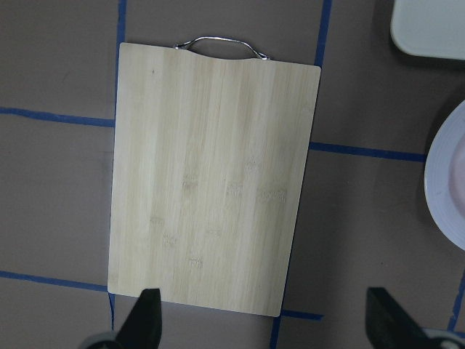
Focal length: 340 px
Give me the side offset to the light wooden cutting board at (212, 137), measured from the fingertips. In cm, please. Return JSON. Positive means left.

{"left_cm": 4.2}

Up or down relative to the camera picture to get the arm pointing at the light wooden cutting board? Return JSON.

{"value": "up"}

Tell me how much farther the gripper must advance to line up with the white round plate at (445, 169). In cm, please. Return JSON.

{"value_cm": 24.1}

